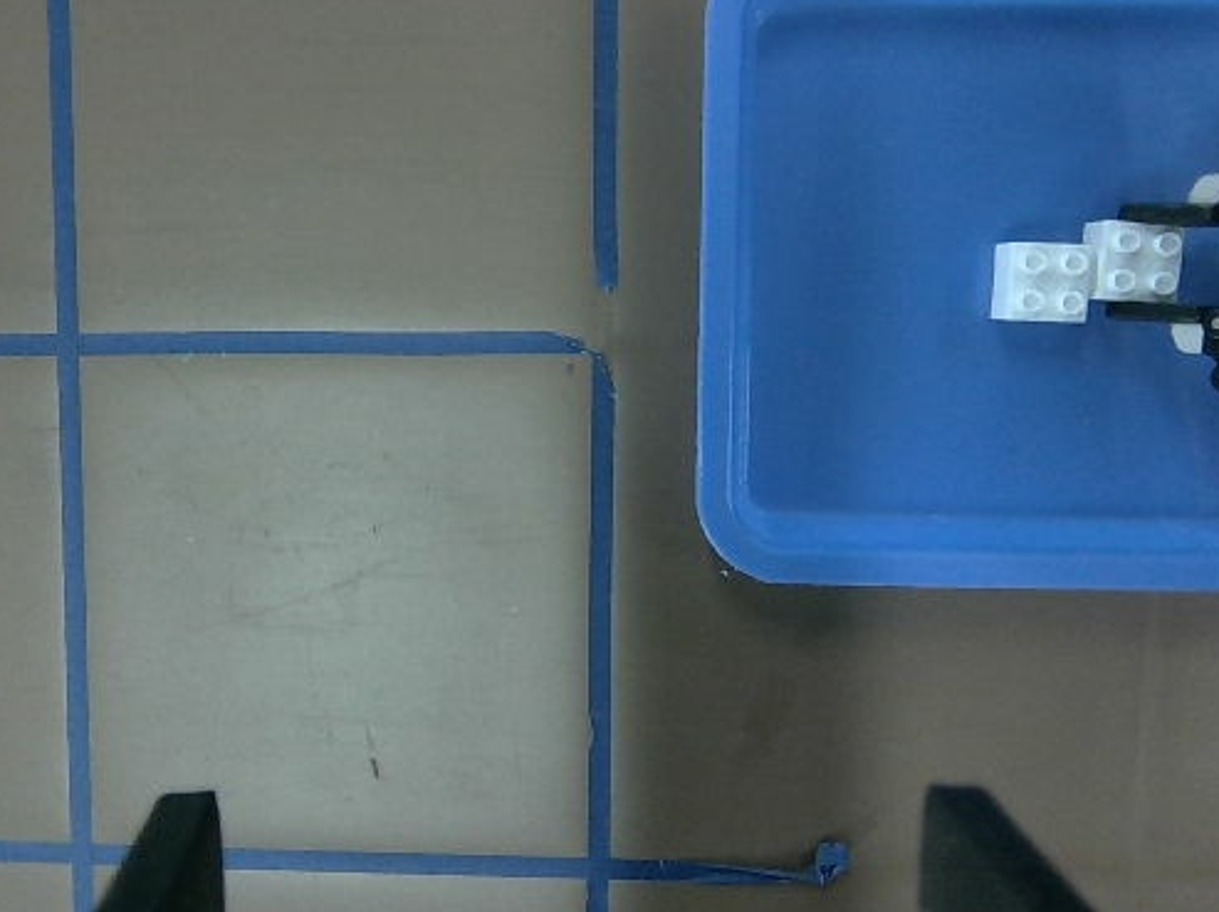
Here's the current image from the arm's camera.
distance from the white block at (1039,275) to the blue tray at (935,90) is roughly 9.0 centimeters
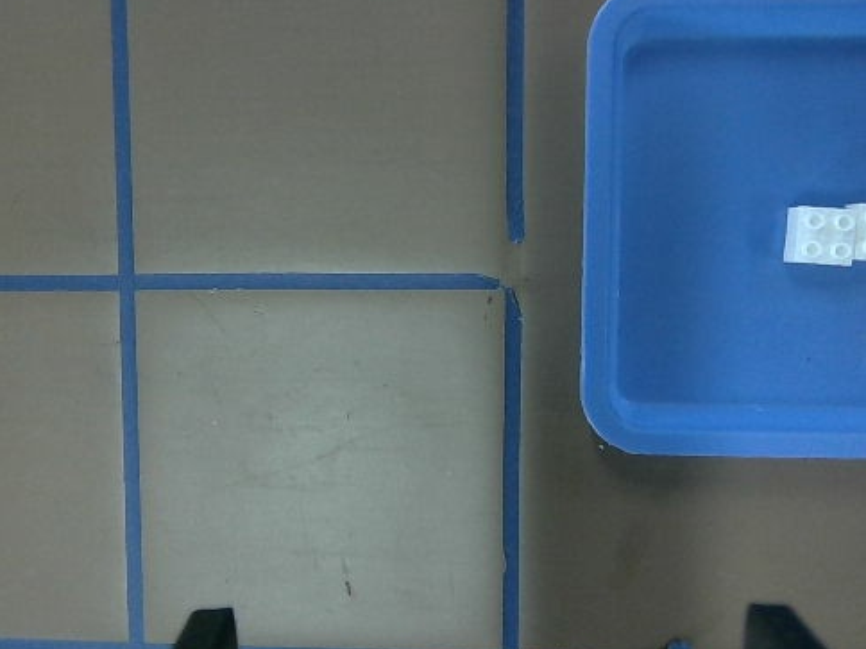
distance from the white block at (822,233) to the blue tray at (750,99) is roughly 8.9 centimeters
